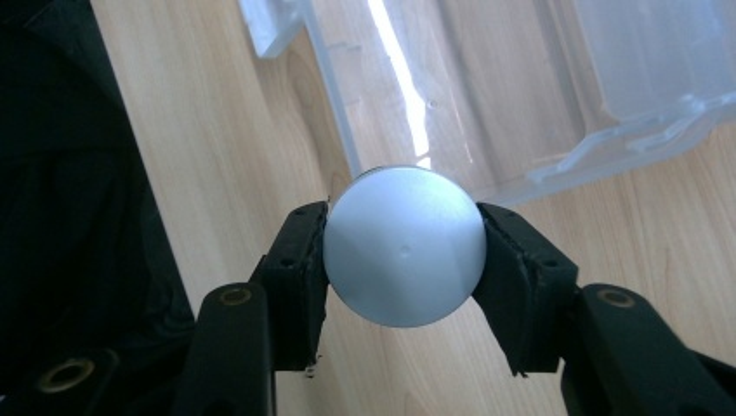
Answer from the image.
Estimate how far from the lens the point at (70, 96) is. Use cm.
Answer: Close to 31.7cm.
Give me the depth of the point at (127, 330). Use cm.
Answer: The depth is 39.8cm.
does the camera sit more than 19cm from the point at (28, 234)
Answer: Yes.
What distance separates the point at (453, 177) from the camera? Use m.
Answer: Its depth is about 0.285m.
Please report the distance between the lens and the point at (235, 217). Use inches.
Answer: About 11.1in from the camera.
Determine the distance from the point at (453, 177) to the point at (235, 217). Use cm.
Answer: Close to 16.7cm.
